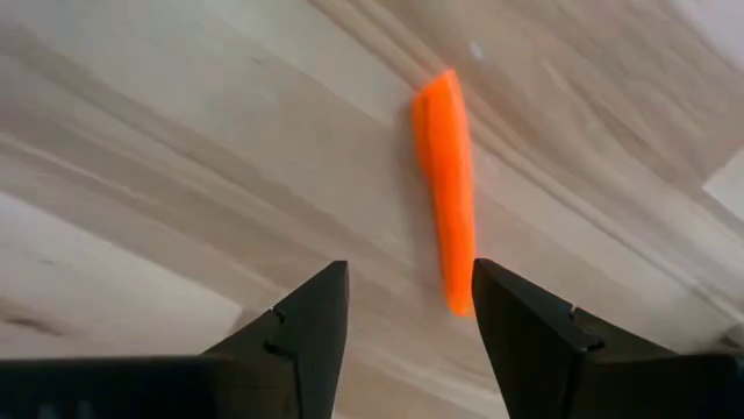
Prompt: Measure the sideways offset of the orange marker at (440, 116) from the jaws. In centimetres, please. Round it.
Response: right by 1

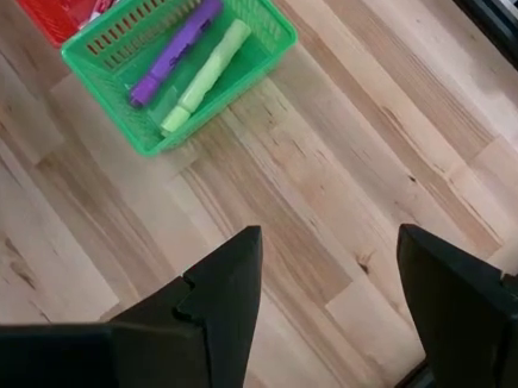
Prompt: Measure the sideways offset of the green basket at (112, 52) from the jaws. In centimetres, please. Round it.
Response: left by 17

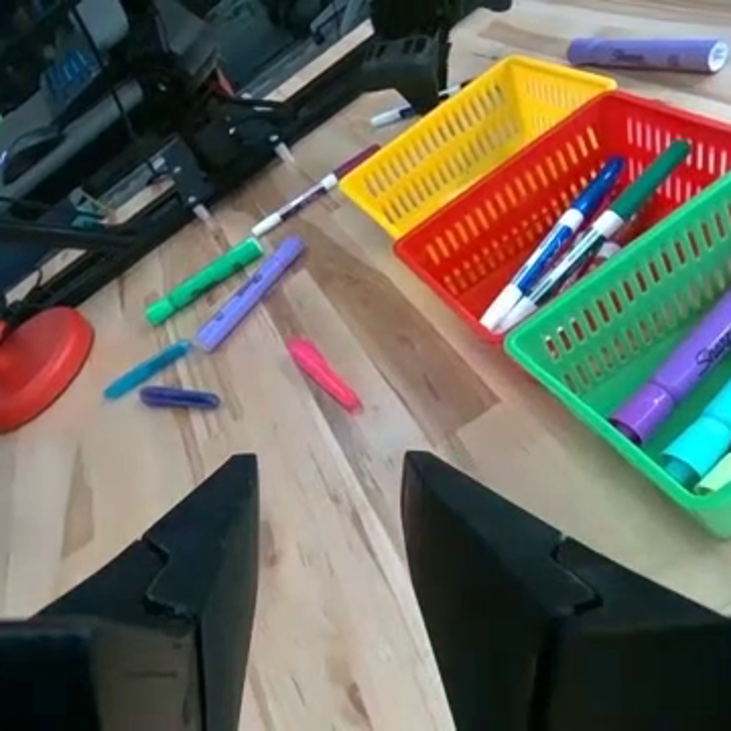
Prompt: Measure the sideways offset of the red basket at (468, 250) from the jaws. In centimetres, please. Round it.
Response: right by 11

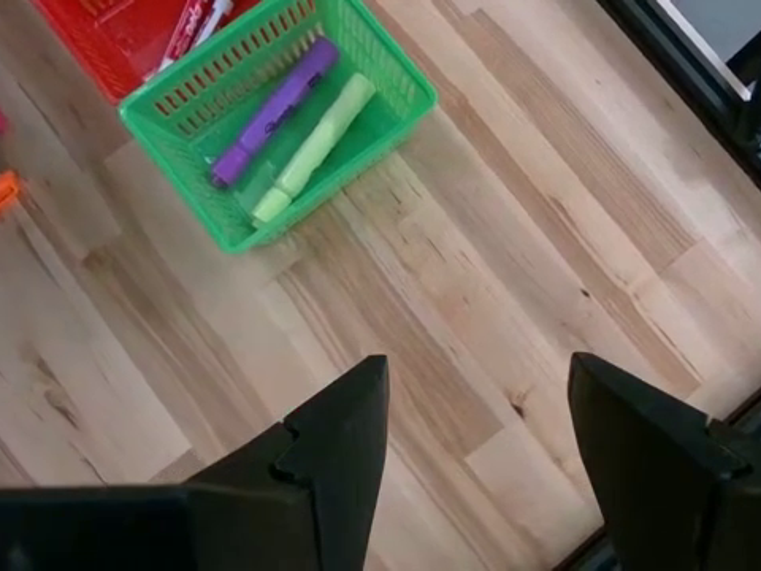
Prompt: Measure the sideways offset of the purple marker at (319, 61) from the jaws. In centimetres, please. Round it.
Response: left by 9

